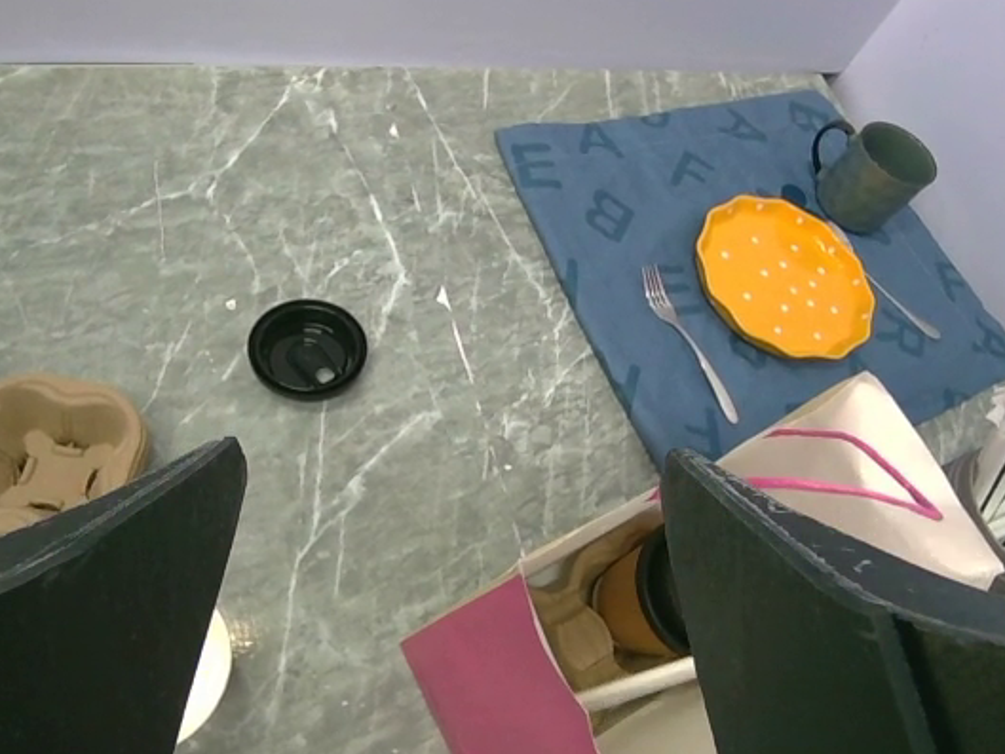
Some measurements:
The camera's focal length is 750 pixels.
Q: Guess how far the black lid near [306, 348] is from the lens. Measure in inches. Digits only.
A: 23.2
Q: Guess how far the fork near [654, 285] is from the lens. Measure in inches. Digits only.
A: 27.9
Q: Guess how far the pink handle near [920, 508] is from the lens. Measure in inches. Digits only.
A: 13.9
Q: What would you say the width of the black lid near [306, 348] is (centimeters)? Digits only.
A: 8.9
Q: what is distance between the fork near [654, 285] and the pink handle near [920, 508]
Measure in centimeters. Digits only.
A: 38.8
